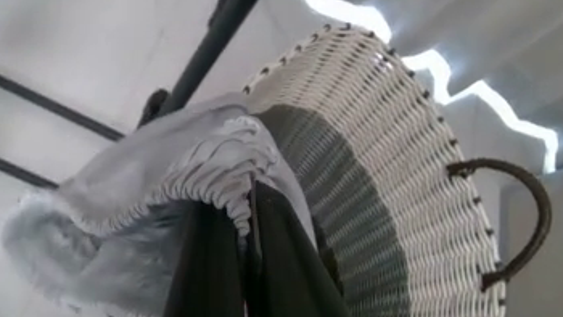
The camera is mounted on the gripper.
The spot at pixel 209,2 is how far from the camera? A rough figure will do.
118 cm

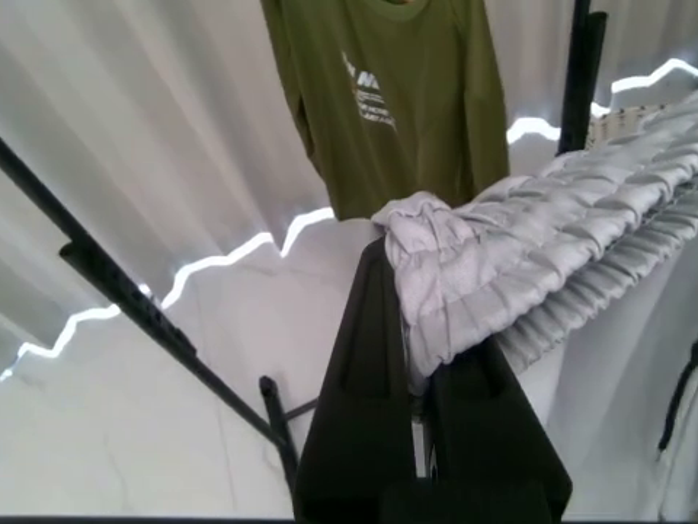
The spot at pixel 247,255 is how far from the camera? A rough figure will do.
156 cm

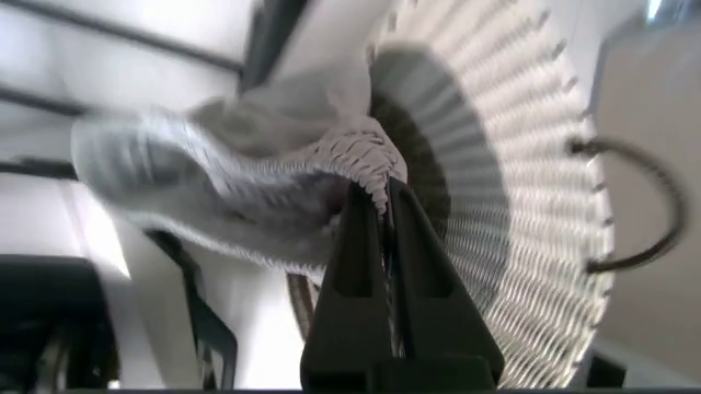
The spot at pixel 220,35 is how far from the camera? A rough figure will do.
65 cm

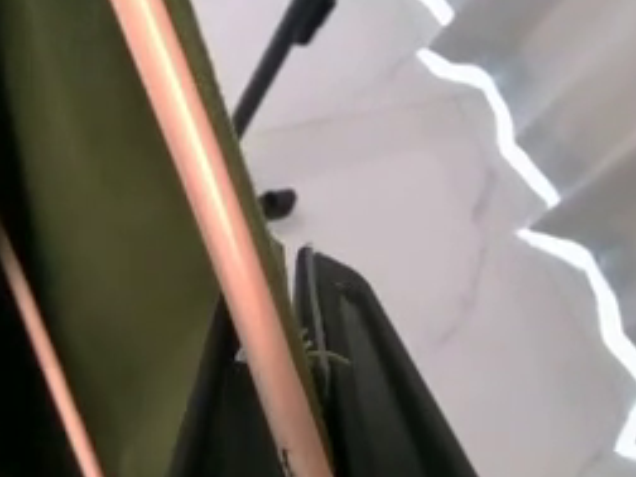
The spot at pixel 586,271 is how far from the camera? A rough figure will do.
155 cm

